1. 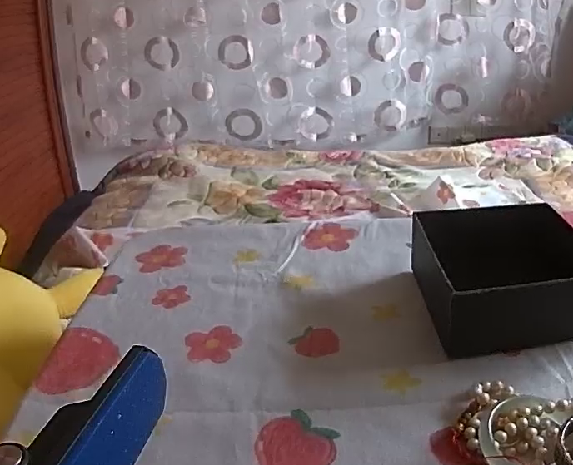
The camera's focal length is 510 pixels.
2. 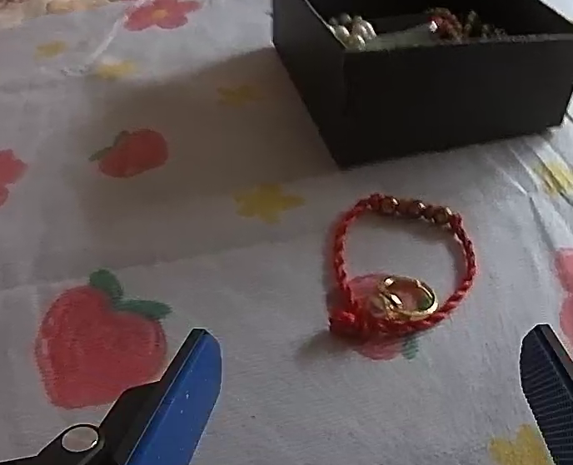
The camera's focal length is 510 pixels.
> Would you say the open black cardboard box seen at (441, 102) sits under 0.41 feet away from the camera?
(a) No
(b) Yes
a
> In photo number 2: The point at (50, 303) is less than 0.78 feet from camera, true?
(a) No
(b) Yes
b
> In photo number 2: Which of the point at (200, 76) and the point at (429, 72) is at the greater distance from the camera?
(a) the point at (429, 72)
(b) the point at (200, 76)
b
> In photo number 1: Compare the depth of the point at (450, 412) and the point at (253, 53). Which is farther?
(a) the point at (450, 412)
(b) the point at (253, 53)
b
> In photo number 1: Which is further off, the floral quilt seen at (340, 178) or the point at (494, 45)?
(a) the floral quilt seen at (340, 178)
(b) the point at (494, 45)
b
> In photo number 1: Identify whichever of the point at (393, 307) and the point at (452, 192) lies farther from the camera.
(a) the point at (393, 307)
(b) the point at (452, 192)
b
